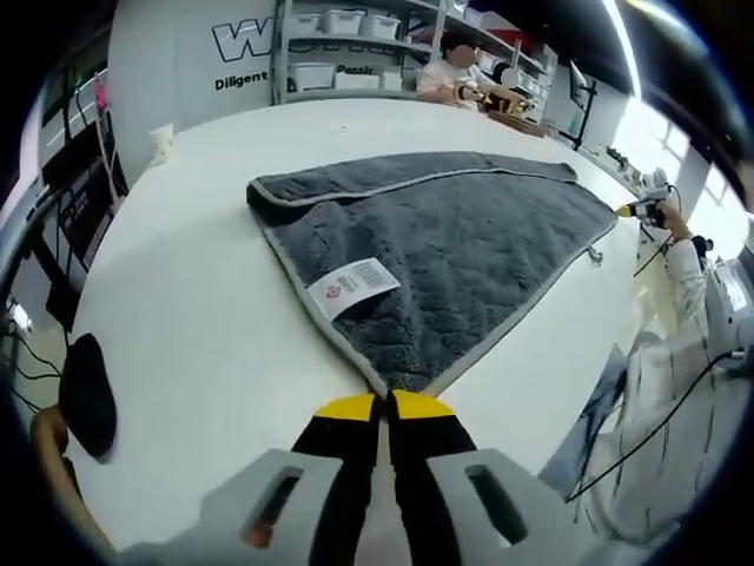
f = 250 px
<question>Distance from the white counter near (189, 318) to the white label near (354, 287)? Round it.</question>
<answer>13 cm</answer>
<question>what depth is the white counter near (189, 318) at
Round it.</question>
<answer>14 cm</answer>
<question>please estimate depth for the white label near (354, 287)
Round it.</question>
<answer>15 cm</answer>
